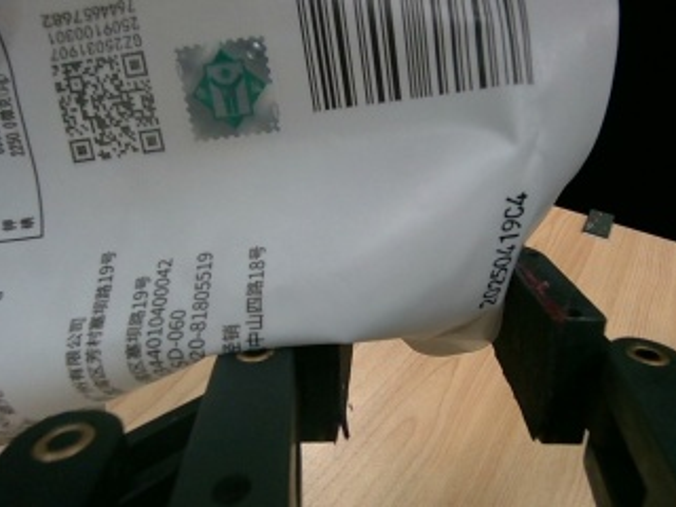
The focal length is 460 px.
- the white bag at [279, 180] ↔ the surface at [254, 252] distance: 1 centimeter
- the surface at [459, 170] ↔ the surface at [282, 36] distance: 3 centimeters
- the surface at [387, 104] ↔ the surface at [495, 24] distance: 2 centimeters
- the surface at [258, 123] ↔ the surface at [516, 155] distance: 4 centimeters
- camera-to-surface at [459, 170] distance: 7 centimeters
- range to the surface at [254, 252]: 7 centimeters
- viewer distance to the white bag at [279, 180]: 7 centimeters
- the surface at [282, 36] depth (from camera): 7 centimeters
